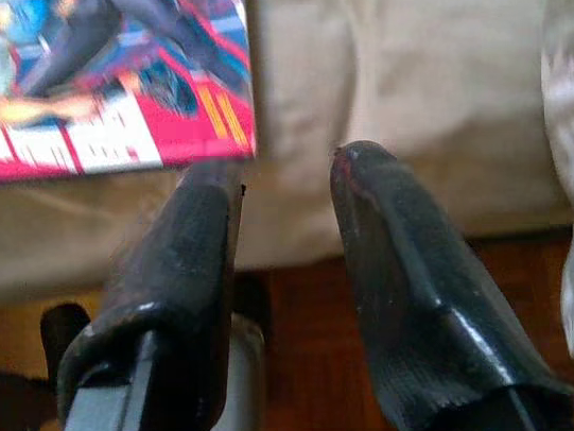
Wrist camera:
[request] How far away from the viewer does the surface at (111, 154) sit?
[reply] 0.237 meters
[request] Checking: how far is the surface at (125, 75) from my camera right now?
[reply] 0.234 meters
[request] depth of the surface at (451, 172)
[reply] 0.250 meters
